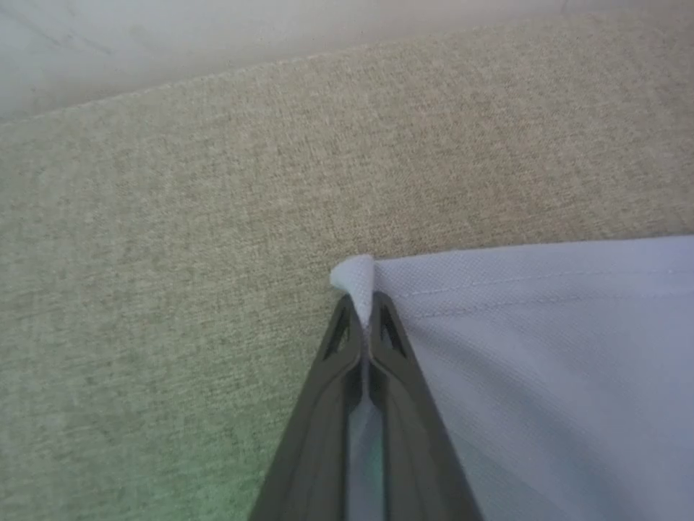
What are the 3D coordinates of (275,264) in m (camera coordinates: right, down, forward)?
(-0.023, 0.001, 0.118)

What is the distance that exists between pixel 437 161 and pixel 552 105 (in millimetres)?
58

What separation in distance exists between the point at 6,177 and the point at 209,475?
0.428ft

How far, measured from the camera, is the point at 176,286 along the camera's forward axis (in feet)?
0.386

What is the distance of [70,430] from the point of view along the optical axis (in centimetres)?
10.6

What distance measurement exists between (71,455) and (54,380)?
2.2cm

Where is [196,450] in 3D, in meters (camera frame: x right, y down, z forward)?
(-0.041, 0.053, 0.102)

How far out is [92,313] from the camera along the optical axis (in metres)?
0.116

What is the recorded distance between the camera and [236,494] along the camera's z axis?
0.323ft

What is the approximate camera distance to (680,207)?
0.120 meters

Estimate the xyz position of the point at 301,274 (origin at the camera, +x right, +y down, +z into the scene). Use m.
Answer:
(-0.014, 0.005, 0.116)

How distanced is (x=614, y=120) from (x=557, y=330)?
93mm

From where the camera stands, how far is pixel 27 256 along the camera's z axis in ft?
0.408

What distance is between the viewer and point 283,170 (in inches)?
5.14

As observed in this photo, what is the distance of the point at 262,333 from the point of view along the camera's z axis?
0.111 m

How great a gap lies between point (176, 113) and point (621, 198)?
17.3 cm

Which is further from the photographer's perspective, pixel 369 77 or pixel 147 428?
pixel 369 77

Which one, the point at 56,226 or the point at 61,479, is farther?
the point at 56,226

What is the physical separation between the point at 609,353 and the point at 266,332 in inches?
4.33

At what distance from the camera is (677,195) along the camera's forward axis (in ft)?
0.398
